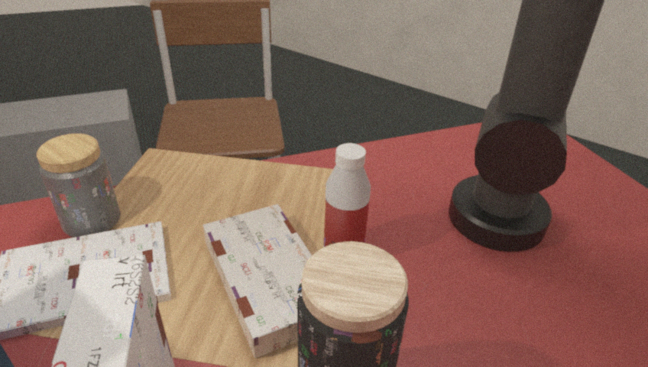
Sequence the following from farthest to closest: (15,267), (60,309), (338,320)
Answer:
(15,267)
(60,309)
(338,320)

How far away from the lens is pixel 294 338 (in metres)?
0.46

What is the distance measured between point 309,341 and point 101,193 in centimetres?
34.5

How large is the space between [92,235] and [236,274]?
0.645 ft

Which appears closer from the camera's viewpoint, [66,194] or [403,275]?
[403,275]

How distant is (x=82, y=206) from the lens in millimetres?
545

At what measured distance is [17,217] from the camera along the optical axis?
60.6 cm

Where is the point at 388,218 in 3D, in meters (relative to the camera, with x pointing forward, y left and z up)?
(0.626, -0.084, -0.045)

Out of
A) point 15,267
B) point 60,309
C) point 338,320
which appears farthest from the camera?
point 15,267

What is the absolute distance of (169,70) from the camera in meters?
1.82

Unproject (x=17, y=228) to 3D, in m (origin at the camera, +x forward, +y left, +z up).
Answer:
(0.589, 0.376, -0.056)

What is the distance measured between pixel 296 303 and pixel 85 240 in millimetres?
270

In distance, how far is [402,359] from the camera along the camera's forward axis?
1.502ft

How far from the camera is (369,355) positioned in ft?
1.06

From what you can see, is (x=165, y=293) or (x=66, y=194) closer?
(x=165, y=293)

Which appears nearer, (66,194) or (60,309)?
(60,309)

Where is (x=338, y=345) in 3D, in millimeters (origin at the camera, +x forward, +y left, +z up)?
(318, -10, -108)

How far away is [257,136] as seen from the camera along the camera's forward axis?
1716mm

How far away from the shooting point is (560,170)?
0.50m

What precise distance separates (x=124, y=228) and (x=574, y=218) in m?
0.58

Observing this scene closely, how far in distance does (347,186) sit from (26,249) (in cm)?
37.2

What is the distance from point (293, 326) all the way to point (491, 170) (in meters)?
0.28

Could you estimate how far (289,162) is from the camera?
725mm
